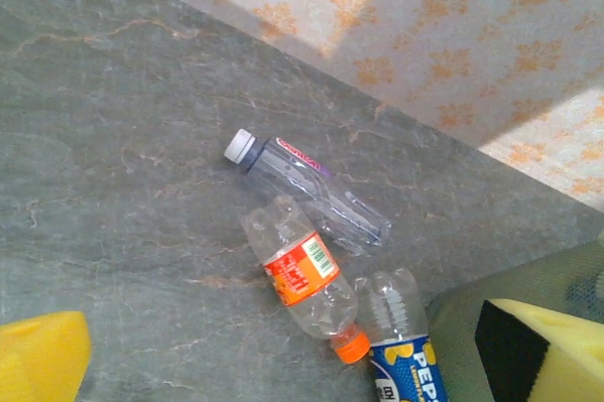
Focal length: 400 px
<question>Gripper fixed: must the white cap at <242, 142> move left to align with it? (Y/N)</question>
<answer>N</answer>
<question>gripper left of the orange cap at <352, 352>? (Y/N)</question>
<answer>Y</answer>
<question>Which vertical direction in the frame gets the white cap at <242, 142> over to the orange cap at <352, 352>?</question>
<answer>down</answer>
